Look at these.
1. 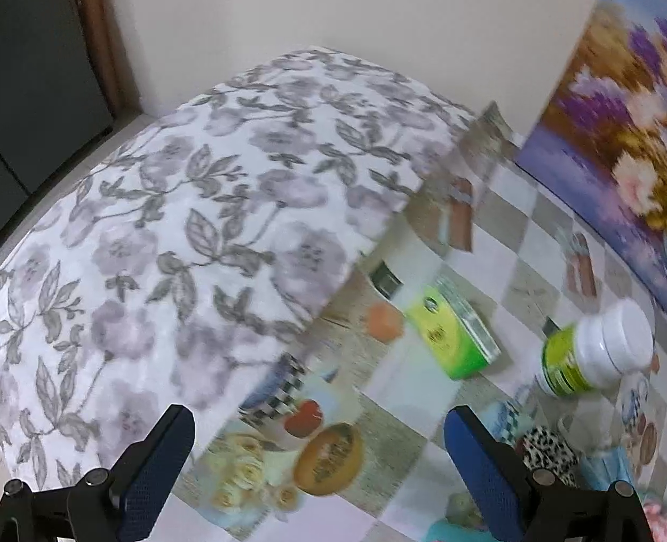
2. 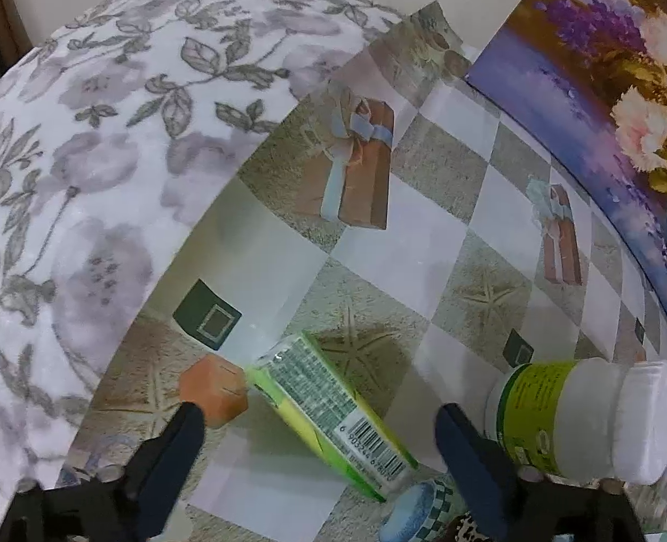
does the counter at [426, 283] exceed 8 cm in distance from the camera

Yep

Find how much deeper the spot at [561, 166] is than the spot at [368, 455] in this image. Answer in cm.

15.4

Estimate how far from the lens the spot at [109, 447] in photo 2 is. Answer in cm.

9.7

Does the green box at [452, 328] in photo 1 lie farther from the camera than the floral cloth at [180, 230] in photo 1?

Nope

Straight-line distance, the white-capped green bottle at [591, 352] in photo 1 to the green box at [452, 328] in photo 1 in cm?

10.9

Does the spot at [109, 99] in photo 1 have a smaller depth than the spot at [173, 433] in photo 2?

Nope

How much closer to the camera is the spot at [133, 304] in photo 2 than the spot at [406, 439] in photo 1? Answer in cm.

6.8

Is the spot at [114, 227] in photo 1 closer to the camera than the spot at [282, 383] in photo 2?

Nope

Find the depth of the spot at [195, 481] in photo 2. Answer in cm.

10.9

